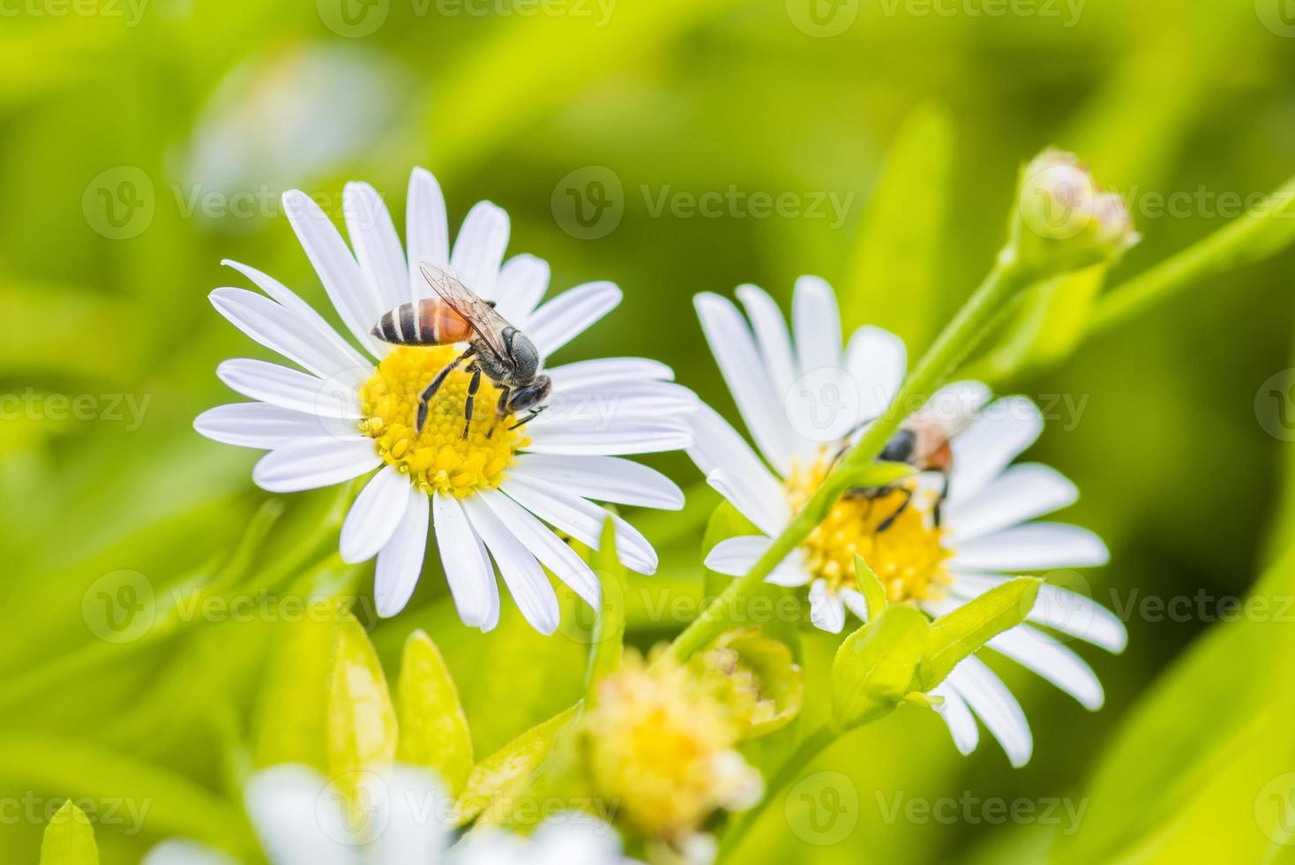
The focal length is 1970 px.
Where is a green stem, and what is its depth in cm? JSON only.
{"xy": [865, 446], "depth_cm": 7.9}
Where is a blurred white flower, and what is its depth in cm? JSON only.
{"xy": [895, 518], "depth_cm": 10.2}
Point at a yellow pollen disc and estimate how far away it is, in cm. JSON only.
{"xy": [863, 537], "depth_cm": 10.0}
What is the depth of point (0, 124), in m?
0.124
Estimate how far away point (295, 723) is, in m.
0.087
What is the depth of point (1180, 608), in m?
0.128
